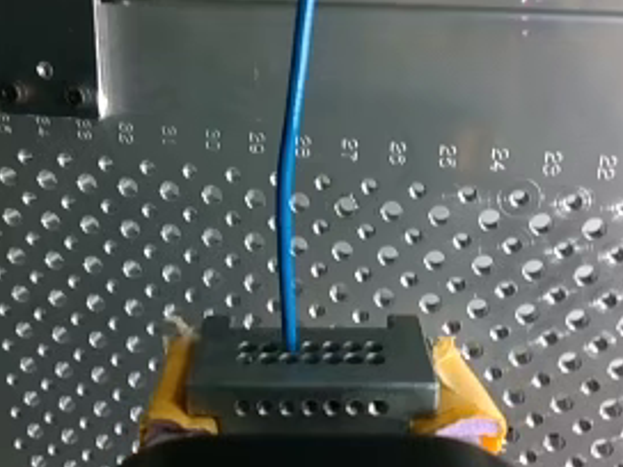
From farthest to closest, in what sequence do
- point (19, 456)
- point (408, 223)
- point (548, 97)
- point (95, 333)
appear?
1. point (19, 456)
2. point (95, 333)
3. point (408, 223)
4. point (548, 97)

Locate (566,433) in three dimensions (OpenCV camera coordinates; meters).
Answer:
(0.113, 0.089, 0.305)

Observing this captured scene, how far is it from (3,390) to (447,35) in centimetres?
28.3

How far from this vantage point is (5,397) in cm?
36.1

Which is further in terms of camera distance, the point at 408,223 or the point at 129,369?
the point at 129,369

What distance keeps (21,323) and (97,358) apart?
0.04 meters

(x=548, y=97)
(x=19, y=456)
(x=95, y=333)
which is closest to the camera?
(x=548, y=97)

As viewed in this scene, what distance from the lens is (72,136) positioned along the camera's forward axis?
1.017 feet

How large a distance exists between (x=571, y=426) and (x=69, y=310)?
24.1 cm

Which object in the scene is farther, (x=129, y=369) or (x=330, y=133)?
(x=129, y=369)

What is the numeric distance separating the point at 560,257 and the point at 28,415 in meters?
0.28

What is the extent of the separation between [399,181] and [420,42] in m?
0.06

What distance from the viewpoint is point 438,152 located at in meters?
0.28

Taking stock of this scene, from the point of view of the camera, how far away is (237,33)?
283 millimetres

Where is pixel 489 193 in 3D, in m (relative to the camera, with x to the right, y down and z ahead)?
(0.072, -0.016, 0.282)

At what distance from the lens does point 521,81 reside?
267 millimetres

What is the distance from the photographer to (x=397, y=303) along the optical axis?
0.994 feet

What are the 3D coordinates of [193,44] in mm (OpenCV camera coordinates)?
(-49, -78, 288)

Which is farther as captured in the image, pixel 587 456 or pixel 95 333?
pixel 95 333

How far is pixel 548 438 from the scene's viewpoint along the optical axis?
309 mm

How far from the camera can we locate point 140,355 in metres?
0.34

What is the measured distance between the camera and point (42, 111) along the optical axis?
0.997 ft

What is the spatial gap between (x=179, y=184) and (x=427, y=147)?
0.11 m
